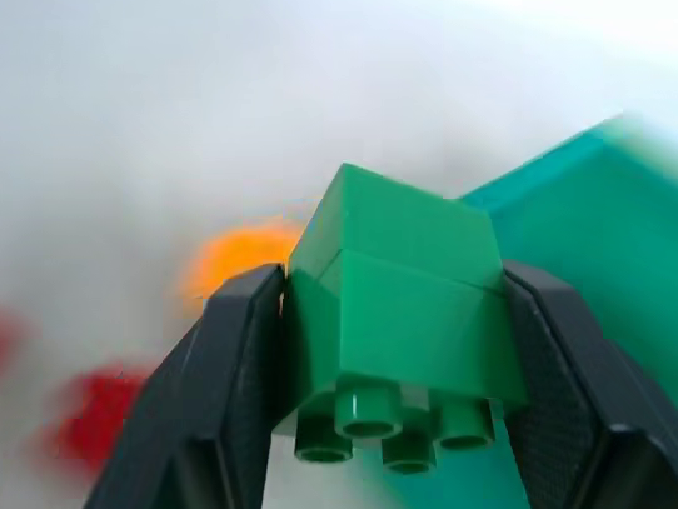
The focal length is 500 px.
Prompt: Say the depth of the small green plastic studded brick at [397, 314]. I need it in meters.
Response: 0.073 m

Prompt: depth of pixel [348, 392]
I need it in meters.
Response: 0.069 m

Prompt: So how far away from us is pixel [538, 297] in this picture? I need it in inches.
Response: 2.9 in

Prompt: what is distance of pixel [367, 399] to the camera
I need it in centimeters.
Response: 6.8 cm

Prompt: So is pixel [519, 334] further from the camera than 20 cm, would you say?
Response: no

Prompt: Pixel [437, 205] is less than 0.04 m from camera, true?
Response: no

